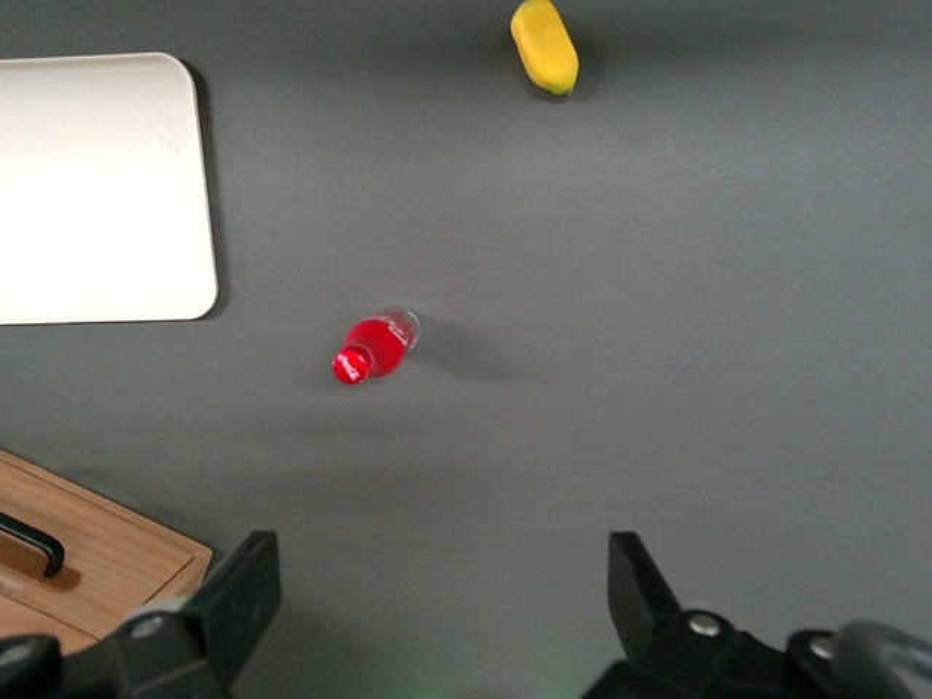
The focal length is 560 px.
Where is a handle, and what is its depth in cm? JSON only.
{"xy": [15, 527], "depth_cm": 52.7}
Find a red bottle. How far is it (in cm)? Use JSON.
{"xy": [380, 341], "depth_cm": 47.2}
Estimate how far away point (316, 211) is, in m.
0.590
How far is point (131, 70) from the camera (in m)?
0.570
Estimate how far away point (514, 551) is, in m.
0.652
